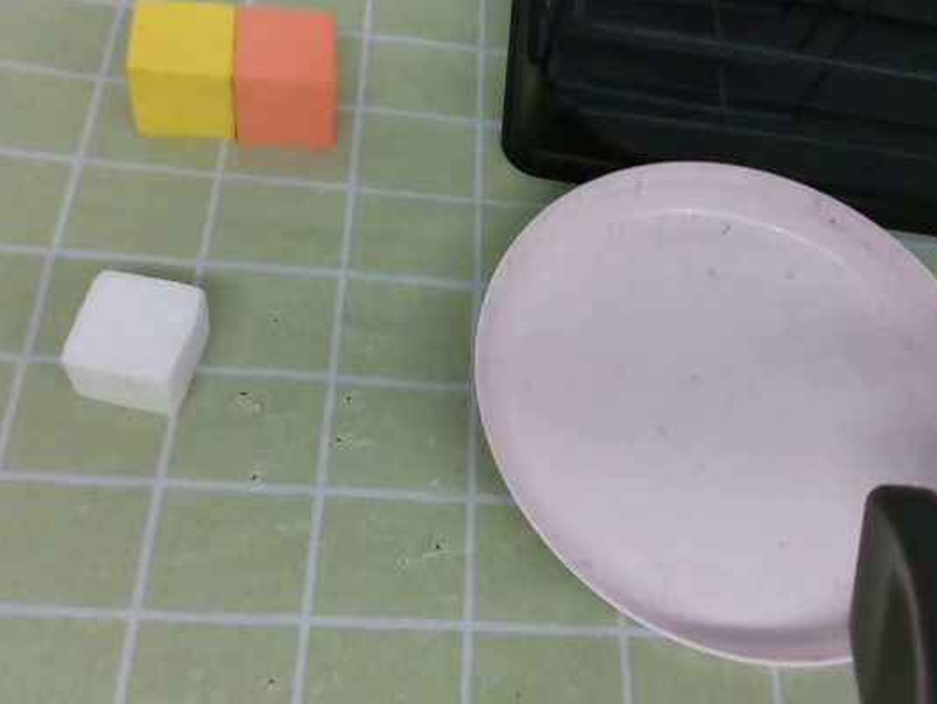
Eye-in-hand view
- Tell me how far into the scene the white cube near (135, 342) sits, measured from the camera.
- ~33.4 centimetres
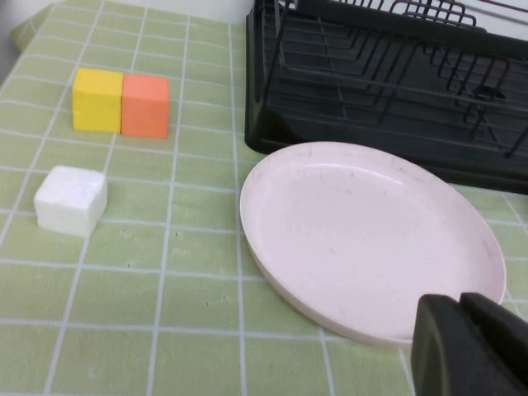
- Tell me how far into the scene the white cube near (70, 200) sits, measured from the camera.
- ~30.8 centimetres
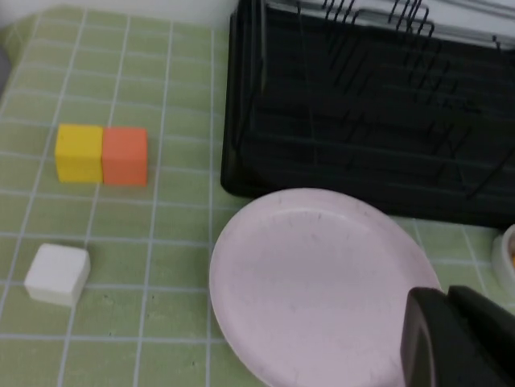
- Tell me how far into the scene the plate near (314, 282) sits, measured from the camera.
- ~40.7 centimetres
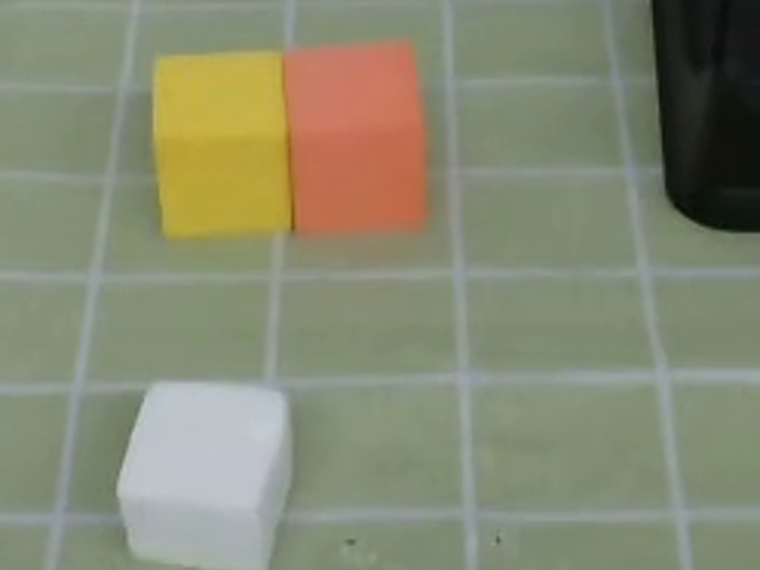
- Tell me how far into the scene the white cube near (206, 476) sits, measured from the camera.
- ~41.8 centimetres
